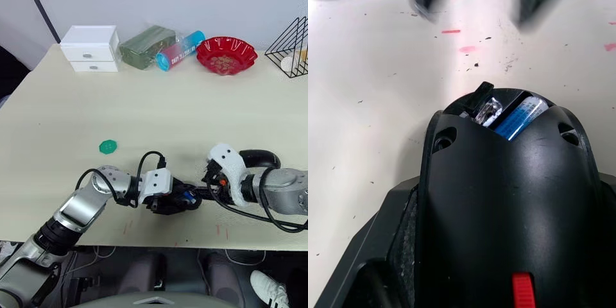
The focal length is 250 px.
The spot at pixel 327,30 nearer to the lens than the blue-ended battery at 520,116? Answer yes or no. -> no
For the log: distance between the blue-ended battery at 520,116 and the spot at pixel 474,175, in centimetres? Answer in a sentence. -> My estimate is 3.1 cm.
Which is closer: the spot at pixel 503,135, the spot at pixel 352,174? Answer in a sentence. -> That's the spot at pixel 503,135.
Straight-line distance, the spot at pixel 352,174 to the spot at pixel 487,222, in centimetres? Answer in a sentence. -> I get 7.6 cm.
What's the distance between the spot at pixel 327,30 and the spot at pixel 497,161, in centimetres? Answer in a sentence. -> They're about 16.9 cm apart.
